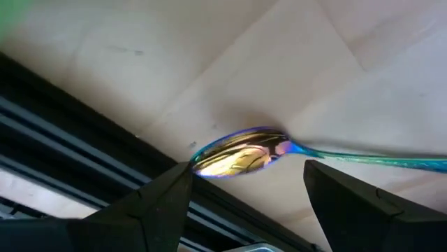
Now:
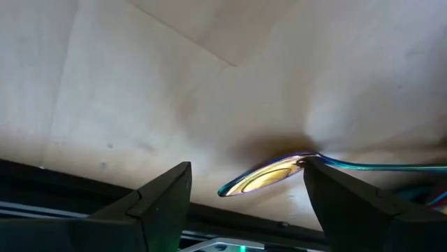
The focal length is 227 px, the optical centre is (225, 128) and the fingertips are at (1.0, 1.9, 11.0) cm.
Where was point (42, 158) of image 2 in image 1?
[144, 128]
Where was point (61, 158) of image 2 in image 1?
[159, 131]
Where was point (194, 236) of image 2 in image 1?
[240, 236]
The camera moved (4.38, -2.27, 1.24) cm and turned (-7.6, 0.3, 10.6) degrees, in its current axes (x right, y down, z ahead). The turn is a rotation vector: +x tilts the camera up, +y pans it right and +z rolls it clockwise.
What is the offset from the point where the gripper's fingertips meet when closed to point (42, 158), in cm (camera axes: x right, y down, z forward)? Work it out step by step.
In image 1: (144, 128)
Lens distortion: small
Without the rotation = (144, 128) rotated by (7.6, -0.3, -10.6) degrees = (141, 113)
Shift in x = 141 − 42 = 99 px
Pixels from centre = 141 − 225 = -84 px
Depth = (focal length × move right − pixels from centre × move ahead) ÷ shift = (227 × 4.38 − (-84) × 1.24) ÷ 99 = (994.26 − (-104.16)) ÷ 99 = 1098.42 ÷ 99 = 11.1 cm
Right of the camera ≈ -9.1 cm
Down from the camera ≈ 1.5 cm
From the fingertips = (right, down, depth) − fingertips = (-9.1, 1.5, 11.1) − (1.0, 1.9, 11.0) = (-10.1, -0.4, 0.1) cm
Between the fingers? no
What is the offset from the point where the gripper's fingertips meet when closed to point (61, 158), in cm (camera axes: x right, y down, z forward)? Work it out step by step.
In image 1: (159, 131)
Lens distortion: small
Without the rotation = (159, 131) rotated by (7.6, -0.3, -10.6) degrees = (156, 113)
Shift in x = 156 − 61 = 95 px
Pixels from centre = 156 − 225 = -69 px
Depth = (focal length × move right − pixels from centre × move ahead) ÷ shift = (227 × 4.38 − (-69) × 1.24) ÷ 95 = (994.26 − (-85.56)) ÷ 95 = 1079.82 ÷ 95 = 11.4 cm
Right of the camera ≈ -8.4 cm
Down from the camera ≈ 1.5 cm
From the fingertips = (right, down, depth) − fingertips = (-8.4, 1.5, 11.4) − (1.0, 1.9, 11.0) = (-9.4, -0.4, 0.4) cm
Between the fingers? no
